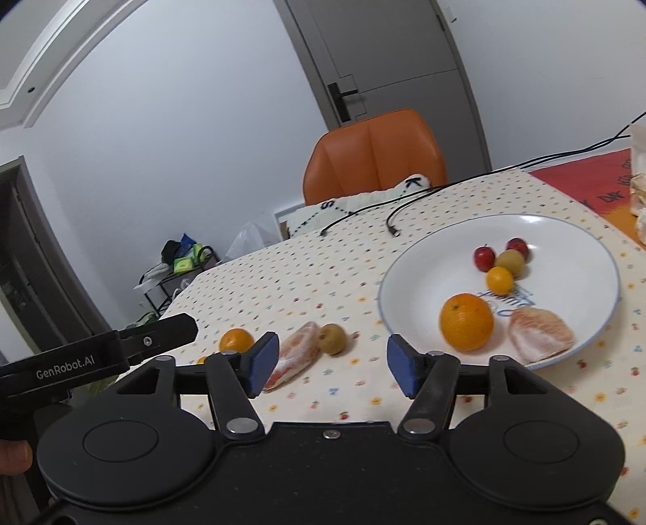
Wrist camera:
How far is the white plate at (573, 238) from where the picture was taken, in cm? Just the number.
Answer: 21.0
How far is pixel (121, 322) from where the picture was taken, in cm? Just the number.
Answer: 233.0
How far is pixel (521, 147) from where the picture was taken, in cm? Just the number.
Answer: 114.2
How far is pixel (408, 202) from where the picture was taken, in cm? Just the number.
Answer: 51.4
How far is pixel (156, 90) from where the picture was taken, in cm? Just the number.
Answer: 144.8
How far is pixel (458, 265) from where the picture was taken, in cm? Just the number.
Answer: 28.6
